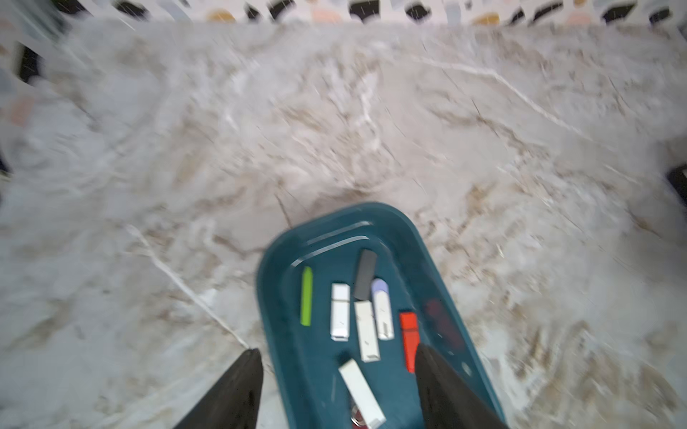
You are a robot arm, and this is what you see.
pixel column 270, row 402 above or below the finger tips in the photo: below
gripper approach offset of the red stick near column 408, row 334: 11.8 centimeters
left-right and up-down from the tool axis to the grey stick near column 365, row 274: right by 2.8 centimeters / down by 8.9 centimeters
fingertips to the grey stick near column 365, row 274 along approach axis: 15.8 centimeters
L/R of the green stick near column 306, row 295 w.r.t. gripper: left
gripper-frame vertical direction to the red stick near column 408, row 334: down
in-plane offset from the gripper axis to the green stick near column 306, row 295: left by 3.7 centimeters / down by 9.9 centimeters
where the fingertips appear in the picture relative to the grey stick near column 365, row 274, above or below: below
